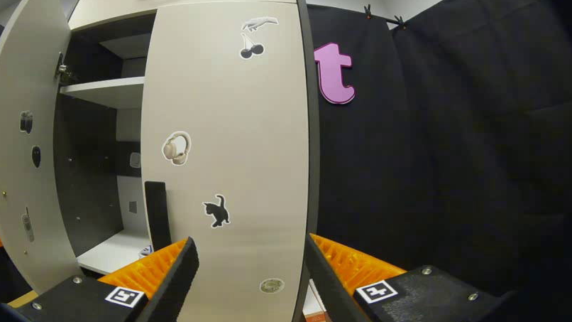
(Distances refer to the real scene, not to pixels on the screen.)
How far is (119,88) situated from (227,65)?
0.799 ft

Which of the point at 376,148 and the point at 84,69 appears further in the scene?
the point at 376,148

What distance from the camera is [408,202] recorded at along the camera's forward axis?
850 millimetres

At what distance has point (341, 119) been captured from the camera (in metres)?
0.796

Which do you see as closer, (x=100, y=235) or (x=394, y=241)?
(x=100, y=235)

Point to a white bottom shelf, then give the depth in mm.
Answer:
(114,251), 414 mm

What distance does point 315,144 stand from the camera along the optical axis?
0.331 m

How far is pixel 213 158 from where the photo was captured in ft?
1.001

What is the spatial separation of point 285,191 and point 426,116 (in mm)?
764

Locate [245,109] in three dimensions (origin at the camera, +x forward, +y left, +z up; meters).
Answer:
(0.307, 0.057, 0.082)

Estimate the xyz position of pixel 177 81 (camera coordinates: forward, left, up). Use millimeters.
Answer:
(284, 157, 130)

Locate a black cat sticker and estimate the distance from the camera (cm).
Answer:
(216,211), 31.3 cm

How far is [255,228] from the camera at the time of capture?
32.7cm

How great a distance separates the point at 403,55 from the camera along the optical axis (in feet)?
2.733

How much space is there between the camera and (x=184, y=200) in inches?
11.88

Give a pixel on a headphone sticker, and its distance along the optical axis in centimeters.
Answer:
[177,148], 29.3 centimeters

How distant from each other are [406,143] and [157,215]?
89.1 centimetres

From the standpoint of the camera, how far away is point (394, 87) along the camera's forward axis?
2.709 ft

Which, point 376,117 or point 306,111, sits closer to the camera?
point 306,111

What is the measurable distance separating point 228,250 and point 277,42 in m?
0.377
